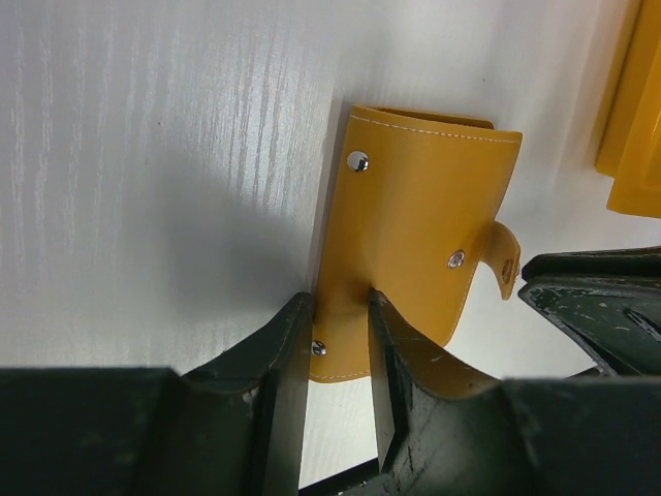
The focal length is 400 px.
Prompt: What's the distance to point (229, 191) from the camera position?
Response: Depth: 0.118 metres.

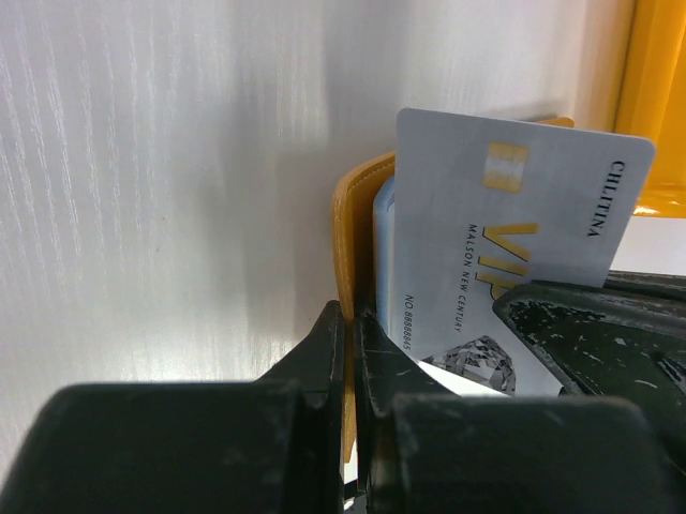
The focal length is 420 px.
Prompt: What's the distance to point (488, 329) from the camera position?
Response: Depth: 0.119 metres.

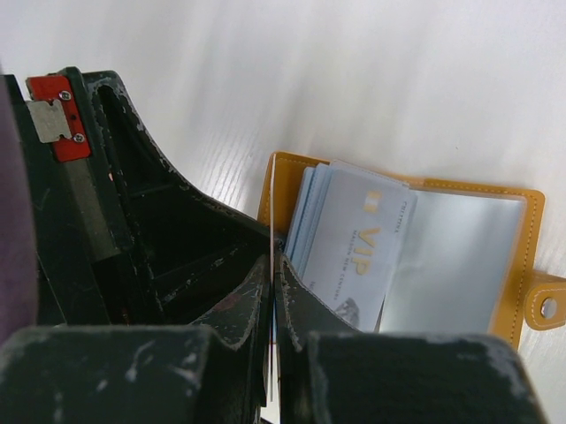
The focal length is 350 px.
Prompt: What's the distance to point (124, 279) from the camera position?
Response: Depth: 0.103 metres.

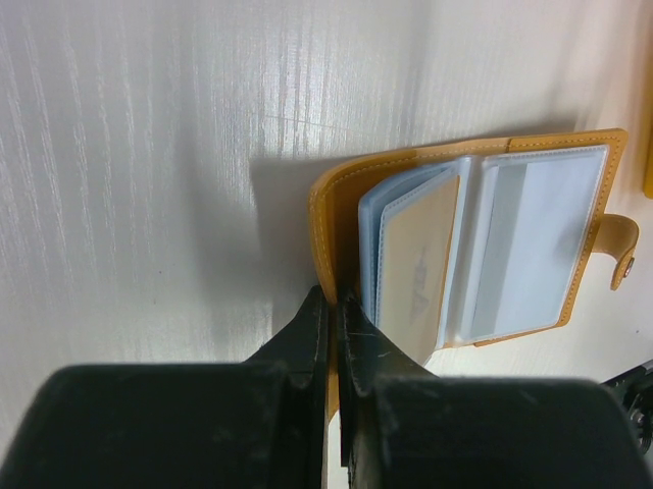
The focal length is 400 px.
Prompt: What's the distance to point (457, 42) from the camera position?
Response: Depth: 0.134 metres.

